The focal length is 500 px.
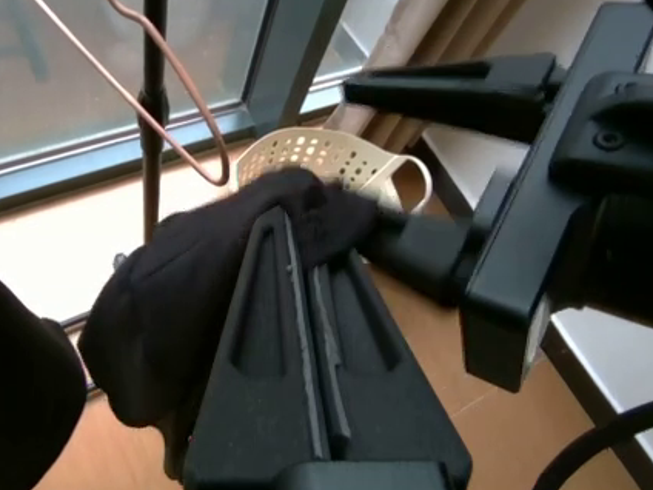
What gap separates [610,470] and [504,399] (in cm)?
31.2

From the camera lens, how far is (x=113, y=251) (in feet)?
4.085

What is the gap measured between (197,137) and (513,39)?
33.39 inches

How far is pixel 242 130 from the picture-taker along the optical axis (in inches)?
58.47

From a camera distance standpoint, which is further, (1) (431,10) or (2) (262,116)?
(2) (262,116)

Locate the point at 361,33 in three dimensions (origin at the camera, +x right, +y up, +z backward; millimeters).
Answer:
(97, 623, -1505)

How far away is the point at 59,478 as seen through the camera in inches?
38.85

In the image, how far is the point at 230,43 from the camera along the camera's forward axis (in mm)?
1289

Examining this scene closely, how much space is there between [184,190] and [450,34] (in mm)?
783

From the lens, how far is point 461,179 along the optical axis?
1572 mm

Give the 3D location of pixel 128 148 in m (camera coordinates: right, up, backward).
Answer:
(-0.553, 0.270, -1.349)

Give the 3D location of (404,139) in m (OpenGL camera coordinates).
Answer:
(0.215, 0.301, -1.476)

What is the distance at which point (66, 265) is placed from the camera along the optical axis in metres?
1.190

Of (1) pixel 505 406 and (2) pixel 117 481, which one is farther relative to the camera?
(1) pixel 505 406

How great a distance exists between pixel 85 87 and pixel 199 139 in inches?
14.09

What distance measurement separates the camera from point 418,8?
3.495ft

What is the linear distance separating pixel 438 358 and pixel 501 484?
0.329 m

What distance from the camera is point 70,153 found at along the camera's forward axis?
128.4 centimetres

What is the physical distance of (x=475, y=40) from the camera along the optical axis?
1.144 m

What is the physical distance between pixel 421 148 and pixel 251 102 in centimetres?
57.0
